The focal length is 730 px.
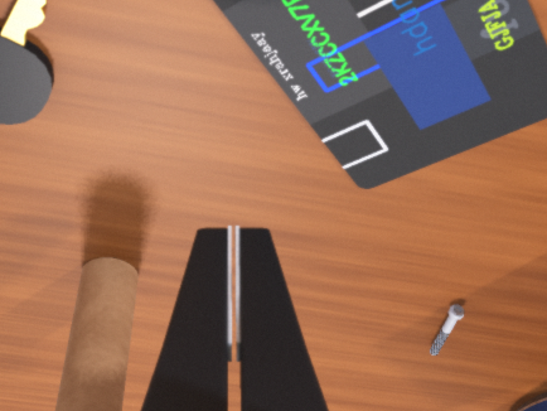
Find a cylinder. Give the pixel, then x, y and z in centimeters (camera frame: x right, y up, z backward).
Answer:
[97, 352], at (-4.7, -3.9, -19.3)

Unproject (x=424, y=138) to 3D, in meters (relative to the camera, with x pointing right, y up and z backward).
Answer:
(0.036, 0.016, -0.181)

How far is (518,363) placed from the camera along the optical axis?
26.5 centimetres

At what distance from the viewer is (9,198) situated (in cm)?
19.4

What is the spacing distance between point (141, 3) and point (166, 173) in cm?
5.1

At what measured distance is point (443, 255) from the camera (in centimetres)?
21.7

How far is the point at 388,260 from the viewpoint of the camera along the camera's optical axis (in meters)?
0.219

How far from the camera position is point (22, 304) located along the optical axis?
0.232 meters

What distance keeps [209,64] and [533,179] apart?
0.297ft

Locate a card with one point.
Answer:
(380,0)

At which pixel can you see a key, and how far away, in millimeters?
(0, 62), 156 millimeters

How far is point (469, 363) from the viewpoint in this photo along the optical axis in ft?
0.867

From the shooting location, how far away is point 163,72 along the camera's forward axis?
16.4cm

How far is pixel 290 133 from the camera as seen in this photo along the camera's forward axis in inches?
7.06

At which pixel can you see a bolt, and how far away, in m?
(448, 328), 0.240 m

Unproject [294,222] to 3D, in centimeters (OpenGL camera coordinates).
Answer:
(0.6, -0.5, -20.5)
